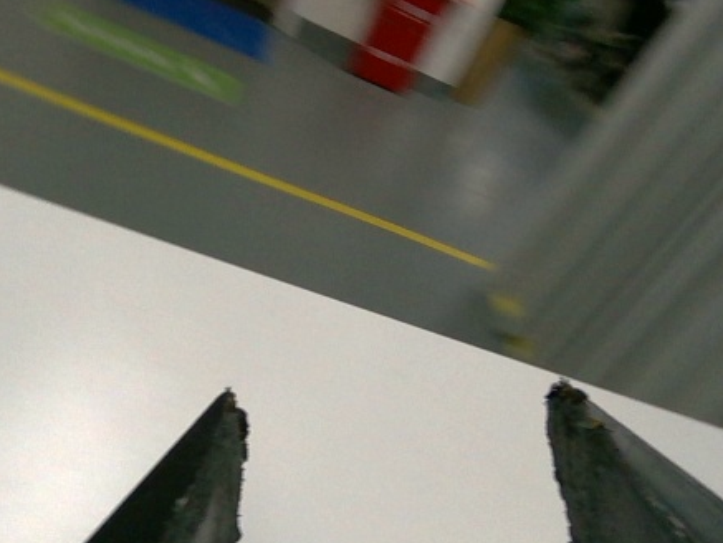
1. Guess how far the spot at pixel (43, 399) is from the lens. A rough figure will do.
0.33 m
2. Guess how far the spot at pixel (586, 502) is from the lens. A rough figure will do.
0.09 m
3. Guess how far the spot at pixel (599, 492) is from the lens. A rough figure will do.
0.09 m
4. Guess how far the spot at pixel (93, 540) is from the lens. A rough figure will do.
0.07 m
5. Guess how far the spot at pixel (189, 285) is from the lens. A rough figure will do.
0.47 m
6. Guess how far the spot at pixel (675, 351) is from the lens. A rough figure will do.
1.26 m
